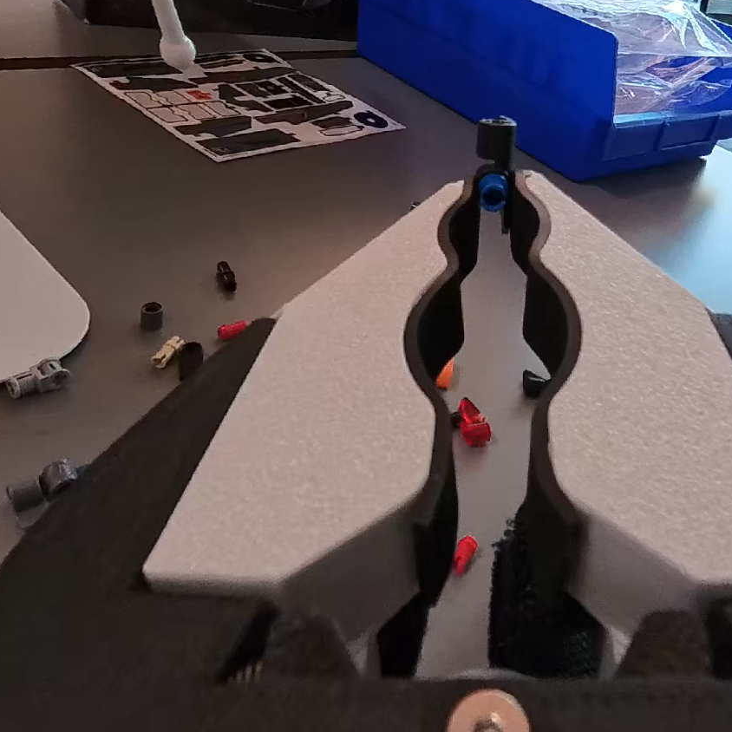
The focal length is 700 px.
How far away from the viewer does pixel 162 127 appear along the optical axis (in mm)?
412

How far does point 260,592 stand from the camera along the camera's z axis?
0.069 m

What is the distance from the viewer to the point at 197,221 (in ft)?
1.106

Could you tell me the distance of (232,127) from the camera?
1.400 ft

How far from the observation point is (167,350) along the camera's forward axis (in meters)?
0.259

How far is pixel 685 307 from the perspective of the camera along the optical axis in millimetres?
89

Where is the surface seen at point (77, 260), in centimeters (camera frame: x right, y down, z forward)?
(-11.1, -4.6, 30.2)

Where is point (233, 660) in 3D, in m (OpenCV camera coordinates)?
(-0.010, 0.023, 0.066)

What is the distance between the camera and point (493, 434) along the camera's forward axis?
0.829ft

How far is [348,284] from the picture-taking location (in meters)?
0.102

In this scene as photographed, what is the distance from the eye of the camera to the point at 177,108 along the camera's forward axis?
433 mm
